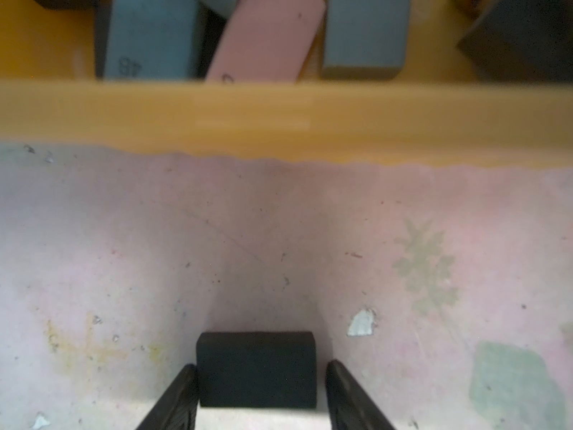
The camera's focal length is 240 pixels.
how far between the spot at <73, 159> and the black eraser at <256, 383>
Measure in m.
0.106
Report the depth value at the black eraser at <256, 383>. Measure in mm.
84
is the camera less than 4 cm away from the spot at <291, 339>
No
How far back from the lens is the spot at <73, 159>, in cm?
8.7
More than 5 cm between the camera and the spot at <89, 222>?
Yes
